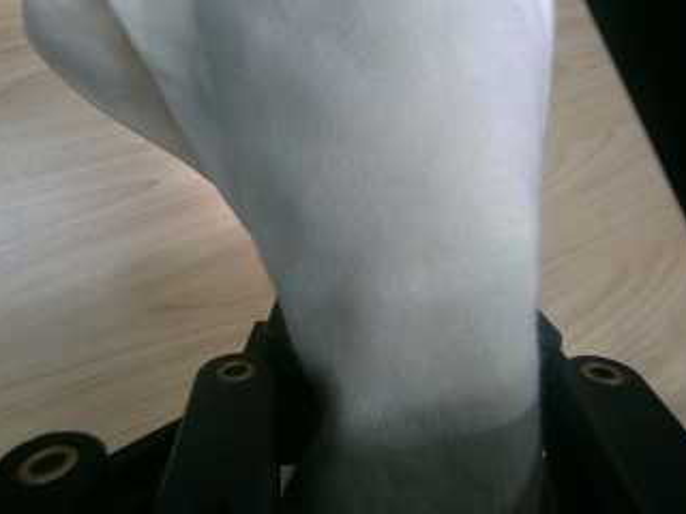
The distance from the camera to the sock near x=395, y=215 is 2.5 inches.
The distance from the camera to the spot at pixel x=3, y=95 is 8.3 inches.
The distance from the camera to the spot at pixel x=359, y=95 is 2.5 inches.
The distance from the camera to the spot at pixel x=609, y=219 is 13.9 inches.
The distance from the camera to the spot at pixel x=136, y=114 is 3.6 inches.
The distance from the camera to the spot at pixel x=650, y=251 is 14.4 inches.
